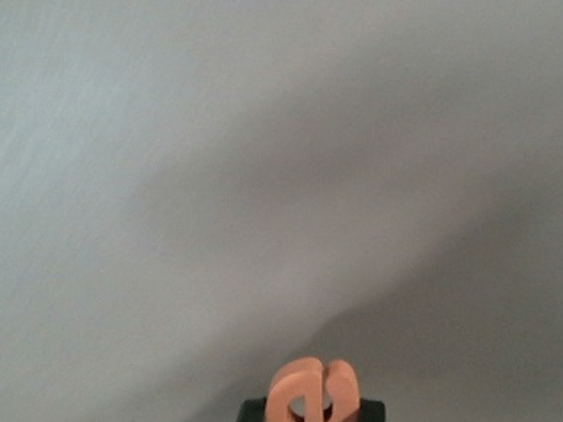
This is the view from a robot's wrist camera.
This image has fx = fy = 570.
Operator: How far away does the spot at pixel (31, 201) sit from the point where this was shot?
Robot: The camera is 18.7cm from the spot at pixel (31, 201).
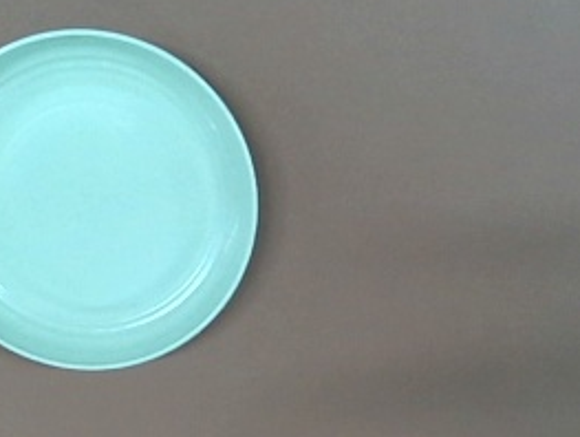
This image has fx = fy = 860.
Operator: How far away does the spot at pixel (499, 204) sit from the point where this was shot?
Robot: The camera is 55.2cm from the spot at pixel (499, 204).
